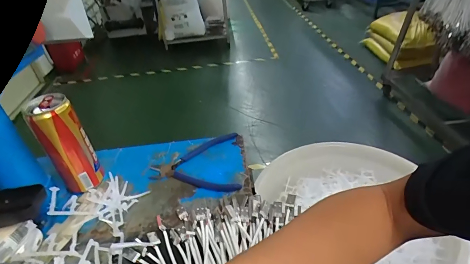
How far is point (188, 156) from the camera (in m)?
0.480
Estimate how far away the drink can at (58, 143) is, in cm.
43.1
